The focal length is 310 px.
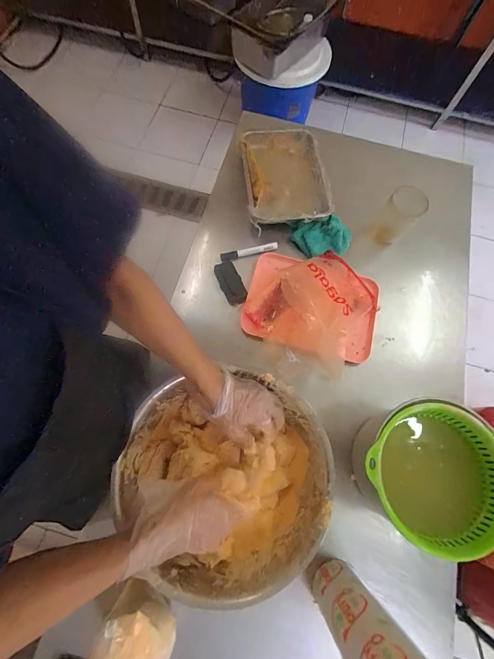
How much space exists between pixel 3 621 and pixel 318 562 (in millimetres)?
502

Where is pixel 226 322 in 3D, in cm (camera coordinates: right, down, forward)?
(-5.0, -1.8, 73.0)

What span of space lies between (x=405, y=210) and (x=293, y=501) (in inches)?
26.67

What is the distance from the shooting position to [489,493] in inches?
20.46

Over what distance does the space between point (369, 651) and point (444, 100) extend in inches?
108.14

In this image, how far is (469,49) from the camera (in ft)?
6.305

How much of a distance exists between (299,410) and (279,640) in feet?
1.419

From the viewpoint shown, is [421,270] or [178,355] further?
[421,270]

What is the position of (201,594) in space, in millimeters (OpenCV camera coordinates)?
(-67, 389, 451)

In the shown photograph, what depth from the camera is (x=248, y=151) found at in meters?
0.871

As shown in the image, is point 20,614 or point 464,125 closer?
point 20,614

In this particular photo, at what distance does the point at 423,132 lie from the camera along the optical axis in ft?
7.309

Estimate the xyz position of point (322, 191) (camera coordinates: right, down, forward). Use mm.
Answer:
(195, -358, 795)

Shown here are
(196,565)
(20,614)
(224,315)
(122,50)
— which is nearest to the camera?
(20,614)

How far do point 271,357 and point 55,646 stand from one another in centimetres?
64.4

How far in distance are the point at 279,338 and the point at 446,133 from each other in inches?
98.23

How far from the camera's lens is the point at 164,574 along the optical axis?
46.4cm

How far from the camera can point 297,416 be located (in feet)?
1.870

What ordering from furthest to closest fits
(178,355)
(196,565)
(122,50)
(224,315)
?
(122,50) → (224,315) → (196,565) → (178,355)

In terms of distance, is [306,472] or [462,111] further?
[462,111]

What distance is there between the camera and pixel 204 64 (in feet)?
6.555

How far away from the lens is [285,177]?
2.752 feet

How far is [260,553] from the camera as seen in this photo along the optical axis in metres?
0.537
